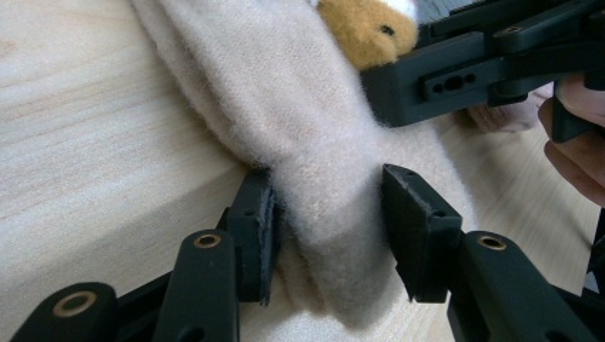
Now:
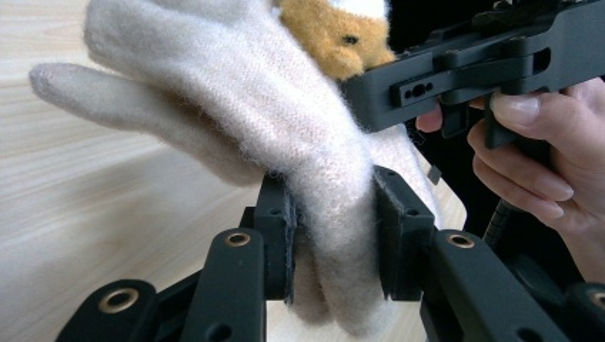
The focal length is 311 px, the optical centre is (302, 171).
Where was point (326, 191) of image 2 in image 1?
moved
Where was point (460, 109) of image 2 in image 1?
moved
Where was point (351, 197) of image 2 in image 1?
moved
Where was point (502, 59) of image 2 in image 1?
moved
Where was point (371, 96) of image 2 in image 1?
moved
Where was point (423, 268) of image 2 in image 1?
on the gripper
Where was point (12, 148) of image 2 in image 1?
out of view
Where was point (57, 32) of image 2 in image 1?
out of view
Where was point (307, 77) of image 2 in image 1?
moved
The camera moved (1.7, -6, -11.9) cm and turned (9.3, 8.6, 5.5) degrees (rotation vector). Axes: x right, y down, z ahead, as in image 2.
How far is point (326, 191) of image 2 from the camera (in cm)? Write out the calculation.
In image 1: it moved, so can't triangulate
Depth by eye: about 8.1 cm
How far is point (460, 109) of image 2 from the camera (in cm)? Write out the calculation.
In image 1: it moved, so can't triangulate
Depth by eye: about 15.4 cm
